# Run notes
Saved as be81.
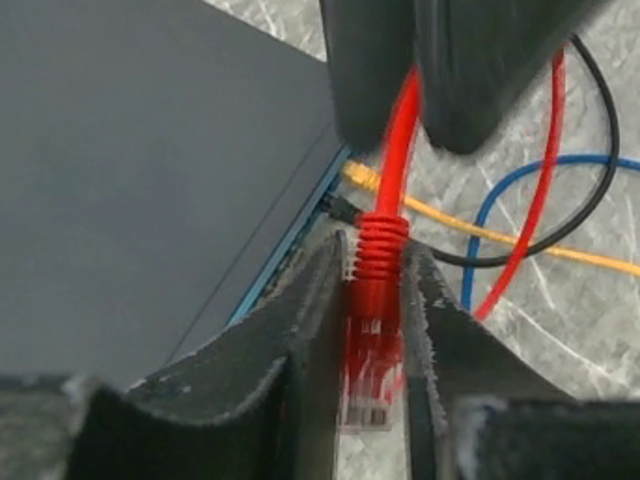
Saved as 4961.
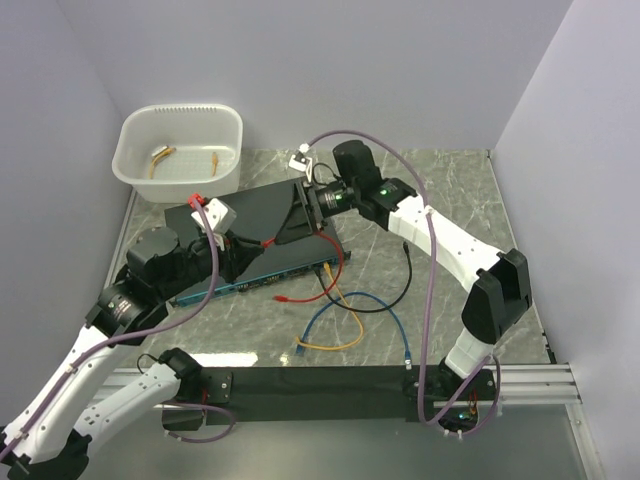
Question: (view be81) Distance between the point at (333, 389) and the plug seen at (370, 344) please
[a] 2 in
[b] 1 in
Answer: b

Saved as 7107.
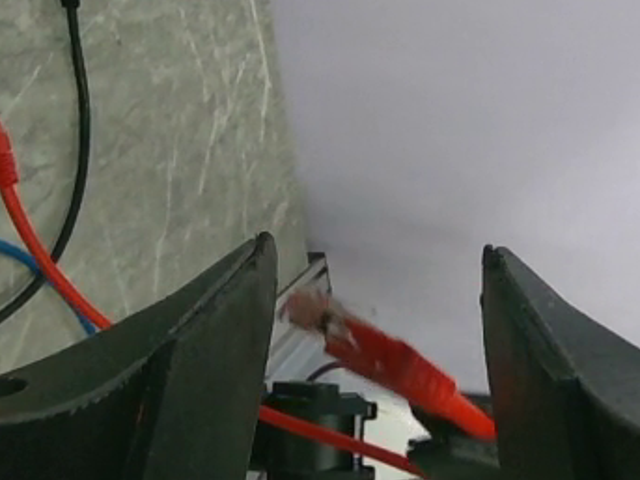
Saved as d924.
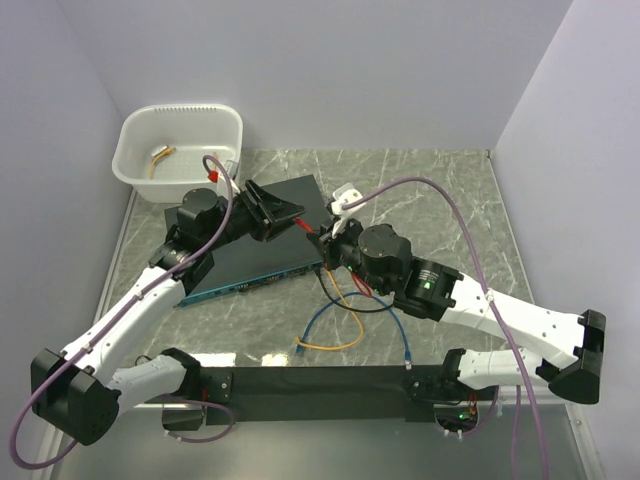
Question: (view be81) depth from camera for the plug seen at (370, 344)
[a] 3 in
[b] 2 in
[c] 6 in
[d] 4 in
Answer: c

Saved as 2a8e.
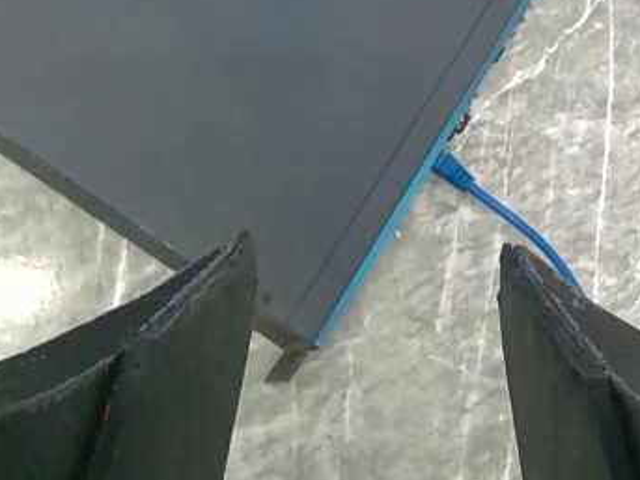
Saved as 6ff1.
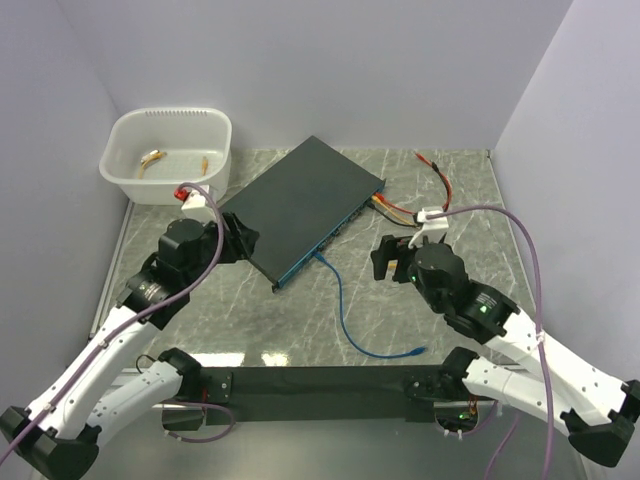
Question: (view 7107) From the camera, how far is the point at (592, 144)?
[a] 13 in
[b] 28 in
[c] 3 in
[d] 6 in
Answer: b

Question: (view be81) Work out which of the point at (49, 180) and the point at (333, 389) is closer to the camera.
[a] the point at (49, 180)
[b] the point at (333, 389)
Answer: b

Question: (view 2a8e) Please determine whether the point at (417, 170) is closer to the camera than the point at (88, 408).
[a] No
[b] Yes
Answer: a

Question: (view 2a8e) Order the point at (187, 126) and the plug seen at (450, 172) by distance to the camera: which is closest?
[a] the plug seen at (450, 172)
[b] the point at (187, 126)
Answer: b

